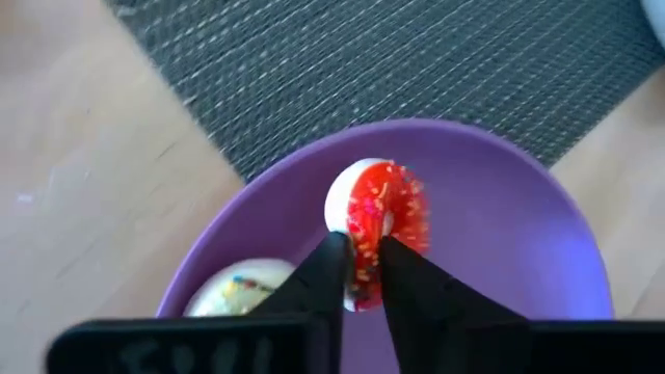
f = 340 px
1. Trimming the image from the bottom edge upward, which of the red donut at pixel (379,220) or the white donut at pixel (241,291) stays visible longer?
The red donut.
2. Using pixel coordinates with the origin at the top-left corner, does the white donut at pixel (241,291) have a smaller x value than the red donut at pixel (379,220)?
Yes.
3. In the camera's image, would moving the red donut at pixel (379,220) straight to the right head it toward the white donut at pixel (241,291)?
No.
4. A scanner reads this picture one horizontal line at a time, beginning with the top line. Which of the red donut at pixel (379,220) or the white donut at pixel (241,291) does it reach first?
The red donut.
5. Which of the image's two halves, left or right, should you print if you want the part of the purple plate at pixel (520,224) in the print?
Right.
